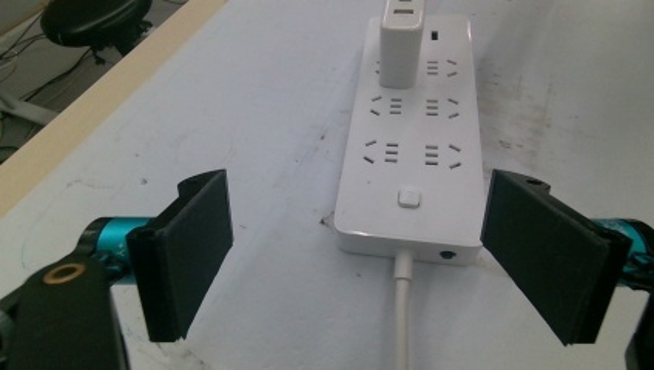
Question: camera-to-surface at column 26, row 185 minus camera-to-surface at column 428, row 219? Answer in a sentence.
Answer: The depth offset of the surface at column 26, row 185 relative to the surface at column 428, row 219 is 10.2 cm.

Question: camera-to-surface at column 190, row 45 minus camera-to-surface at column 557, row 28? Answer in a sentence.
Answer: The depth offset of the surface at column 190, row 45 relative to the surface at column 557, row 28 is 6.0 cm.

Question: camera-to-surface at column 483, row 158 minus camera-to-surface at column 466, row 230? Answer in a sentence.
Answer: The depth offset of the surface at column 483, row 158 relative to the surface at column 466, row 230 is 5.8 cm.

Question: What's the camera's distance to the surface at column 386, row 258? Answer in a sentence.
Answer: From where the picture was taken, the surface at column 386, row 258 is about 21.2 cm away.

Question: How distant is the surface at column 466, row 230 from the surface at column 557, row 28? Answer in a sentence.
Answer: Taking depth into account, the surface at column 557, row 28 and the surface at column 466, row 230 are 24.9 cm apart.

Question: how far is it the surface at column 428, row 219 to the surface at column 386, row 258
Answer in a sentence.
Answer: The surface at column 386, row 258 lies at a distance from the surface at column 428, row 219 of about 3.9 cm.

